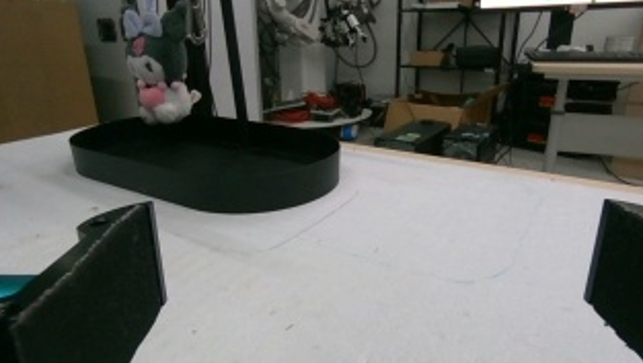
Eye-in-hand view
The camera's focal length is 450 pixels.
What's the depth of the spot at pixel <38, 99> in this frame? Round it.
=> 186cm
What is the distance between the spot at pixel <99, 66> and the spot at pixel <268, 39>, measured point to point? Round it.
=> 113cm
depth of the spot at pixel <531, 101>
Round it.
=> 260cm
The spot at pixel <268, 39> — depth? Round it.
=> 303cm
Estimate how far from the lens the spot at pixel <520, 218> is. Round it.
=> 31cm
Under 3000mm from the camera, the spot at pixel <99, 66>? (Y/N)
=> Y
